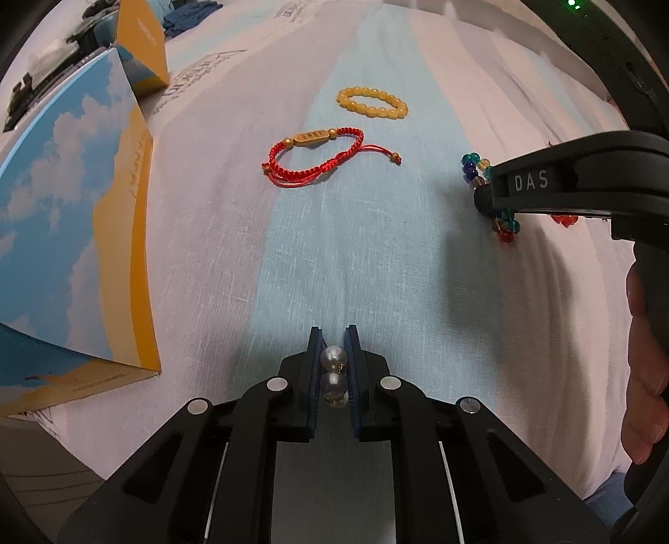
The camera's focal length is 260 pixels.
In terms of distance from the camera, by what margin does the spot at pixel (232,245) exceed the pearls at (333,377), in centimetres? 3.4
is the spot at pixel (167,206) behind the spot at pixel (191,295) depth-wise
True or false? true
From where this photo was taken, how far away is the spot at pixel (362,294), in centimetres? 13.3
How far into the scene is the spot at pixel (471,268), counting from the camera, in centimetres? 14.0
